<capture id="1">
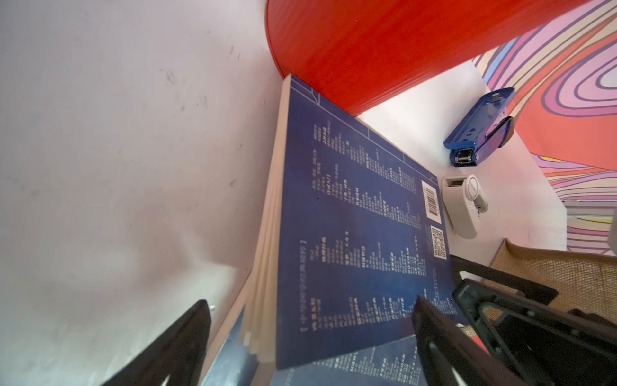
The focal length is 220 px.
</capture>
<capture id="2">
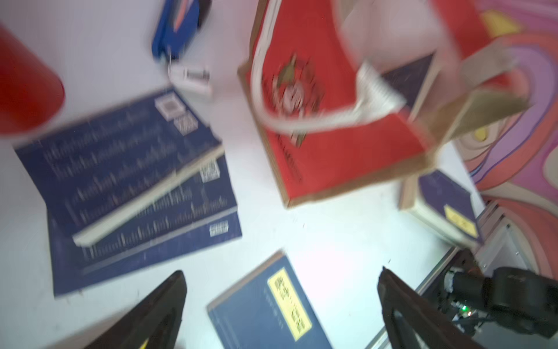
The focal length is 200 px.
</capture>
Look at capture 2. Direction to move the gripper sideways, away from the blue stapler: right.
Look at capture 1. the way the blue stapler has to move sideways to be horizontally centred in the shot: left.
